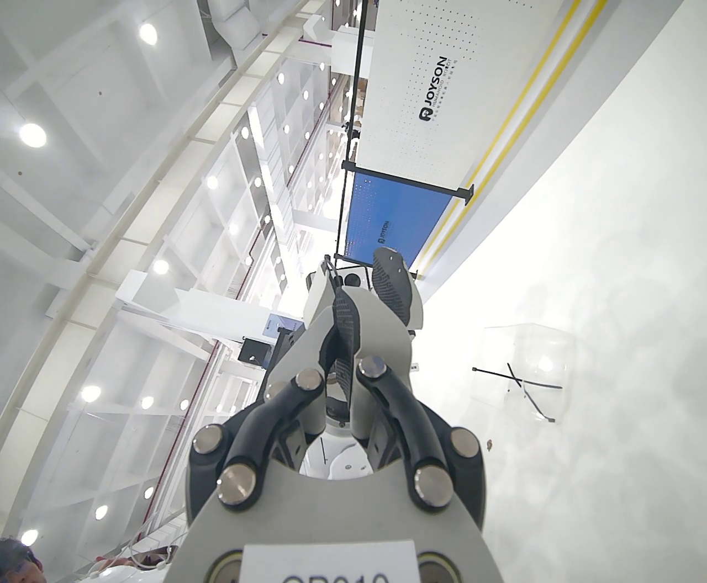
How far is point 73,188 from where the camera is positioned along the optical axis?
2142mm

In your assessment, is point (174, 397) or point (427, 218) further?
point (174, 397)

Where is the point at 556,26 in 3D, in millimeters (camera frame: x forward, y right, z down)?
(1110, 1018, -1258)

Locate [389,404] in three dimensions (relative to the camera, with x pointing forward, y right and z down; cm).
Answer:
(7.7, 1.3, 3.3)

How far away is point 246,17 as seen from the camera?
3.071 meters

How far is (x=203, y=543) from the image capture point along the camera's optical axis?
5.1 centimetres

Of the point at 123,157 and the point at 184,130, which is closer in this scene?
the point at 123,157

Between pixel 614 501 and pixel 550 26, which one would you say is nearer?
pixel 614 501

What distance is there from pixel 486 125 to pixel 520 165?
0.384m

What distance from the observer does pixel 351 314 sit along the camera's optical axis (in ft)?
0.360

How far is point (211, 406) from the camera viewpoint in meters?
4.602

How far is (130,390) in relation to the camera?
3.042 metres

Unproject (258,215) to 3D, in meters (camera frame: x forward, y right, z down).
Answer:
(4.566, -1.456, -1.251)

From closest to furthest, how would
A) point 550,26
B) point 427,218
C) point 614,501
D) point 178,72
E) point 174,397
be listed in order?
point 614,501 < point 550,26 < point 427,218 < point 178,72 < point 174,397

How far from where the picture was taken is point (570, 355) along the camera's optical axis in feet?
0.804

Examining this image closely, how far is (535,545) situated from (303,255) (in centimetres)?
540.8

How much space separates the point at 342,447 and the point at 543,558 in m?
0.195

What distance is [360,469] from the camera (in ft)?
0.922

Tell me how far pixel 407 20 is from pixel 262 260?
3964 mm

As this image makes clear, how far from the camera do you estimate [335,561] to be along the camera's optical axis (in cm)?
4.9

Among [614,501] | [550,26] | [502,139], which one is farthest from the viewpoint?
[502,139]

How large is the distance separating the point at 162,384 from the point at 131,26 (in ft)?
12.779

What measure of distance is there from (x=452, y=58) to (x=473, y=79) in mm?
161
